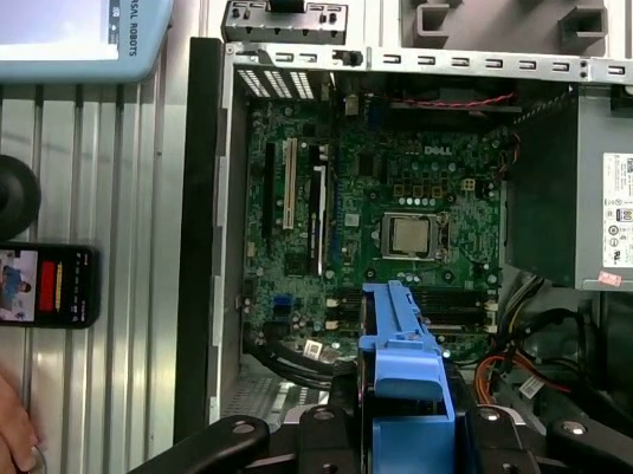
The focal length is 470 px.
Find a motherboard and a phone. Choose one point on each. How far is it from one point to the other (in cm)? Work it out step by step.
Motherboard: pixel (359, 201), depth ≈ 44.8 cm
Phone: pixel (45, 284), depth ≈ 43.9 cm
Gap in the image plane ≈ 30.8 cm
Depth gap = 44.8 − 43.9 = 0.9 cm
Straight-line distance = √(gap in the image plane² + depth gap²) = √(30.8² + 0.9²) = 30.8 cm
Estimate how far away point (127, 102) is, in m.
0.461
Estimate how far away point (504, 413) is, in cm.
11.2
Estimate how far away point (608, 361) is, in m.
0.444
